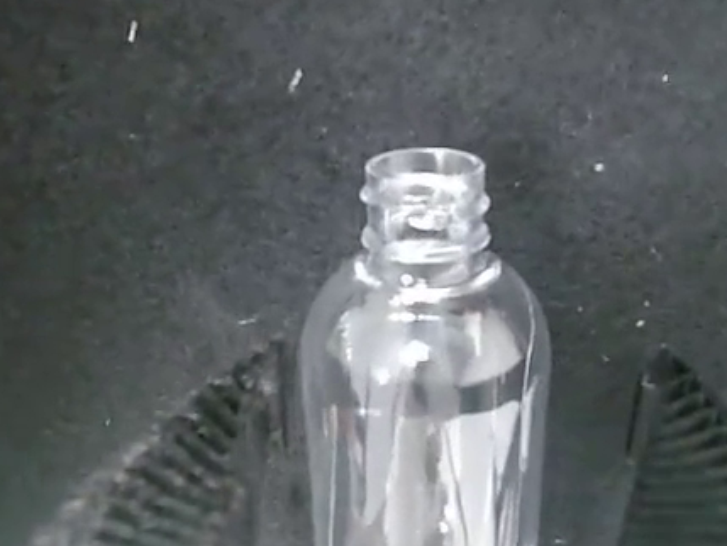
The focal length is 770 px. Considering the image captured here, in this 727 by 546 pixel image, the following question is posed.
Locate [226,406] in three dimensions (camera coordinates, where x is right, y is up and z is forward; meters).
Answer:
(-0.020, -0.019, 0.113)

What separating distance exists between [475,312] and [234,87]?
0.190ft

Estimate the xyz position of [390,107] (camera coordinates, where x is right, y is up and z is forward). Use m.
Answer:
(0.005, 0.029, 0.134)

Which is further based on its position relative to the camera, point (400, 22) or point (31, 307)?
point (31, 307)

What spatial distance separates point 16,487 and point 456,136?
0.404 feet

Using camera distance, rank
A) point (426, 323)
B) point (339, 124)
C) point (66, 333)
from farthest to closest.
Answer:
point (66, 333) > point (339, 124) > point (426, 323)

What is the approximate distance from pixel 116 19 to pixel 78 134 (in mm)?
22

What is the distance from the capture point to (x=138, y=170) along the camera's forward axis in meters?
0.141

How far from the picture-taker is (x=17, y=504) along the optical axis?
0.174 m

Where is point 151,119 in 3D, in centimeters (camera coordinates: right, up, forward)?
(-3.8, 2.7, 13.8)

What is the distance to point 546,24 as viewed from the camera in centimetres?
12.7

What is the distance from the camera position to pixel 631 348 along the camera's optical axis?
149 mm

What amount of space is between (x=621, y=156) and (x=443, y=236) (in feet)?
0.136

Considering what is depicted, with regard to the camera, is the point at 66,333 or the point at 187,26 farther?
the point at 66,333

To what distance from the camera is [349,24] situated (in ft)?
0.423

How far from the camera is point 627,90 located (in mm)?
130

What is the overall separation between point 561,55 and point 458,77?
18 millimetres

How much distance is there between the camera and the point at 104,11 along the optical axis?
0.131 metres

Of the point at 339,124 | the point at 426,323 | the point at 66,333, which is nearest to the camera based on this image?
the point at 426,323

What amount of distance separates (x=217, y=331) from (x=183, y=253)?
17 mm

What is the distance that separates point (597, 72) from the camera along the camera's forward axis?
0.129 meters

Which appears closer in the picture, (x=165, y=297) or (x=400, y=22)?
(x=400, y=22)

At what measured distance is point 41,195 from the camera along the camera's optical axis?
0.475ft
